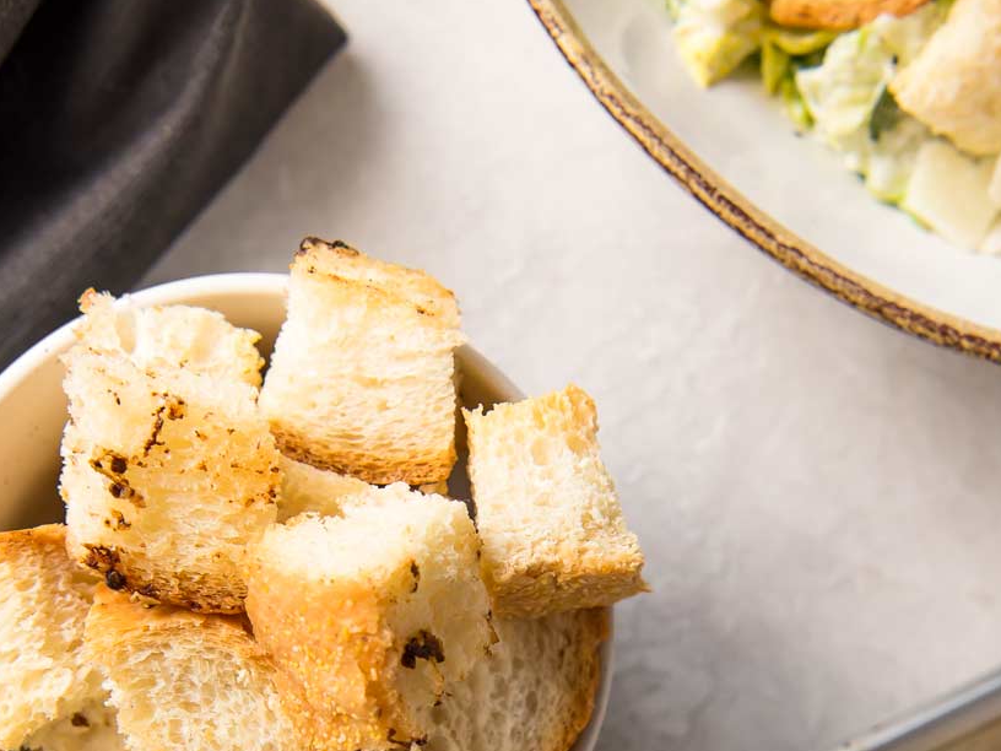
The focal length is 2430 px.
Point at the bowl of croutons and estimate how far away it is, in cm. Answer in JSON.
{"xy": [259, 622], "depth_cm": 34.0}
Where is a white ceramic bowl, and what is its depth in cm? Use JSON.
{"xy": [27, 495], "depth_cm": 37.6}
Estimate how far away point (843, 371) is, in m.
0.46
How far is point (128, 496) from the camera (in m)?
0.34
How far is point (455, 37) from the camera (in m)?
0.45
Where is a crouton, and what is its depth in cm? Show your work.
Pixel: (167, 450)
Opposite edges: (144, 303), (187, 603)
Size in the image = √((187 − 144)² + (603 − 303)²) = 303 px
Actual size ≈ 4.2 cm
Distance from the camera = focal length × actual size ÷ size in the image = 2430 × 4.2 ÷ 303 = 33.7 cm
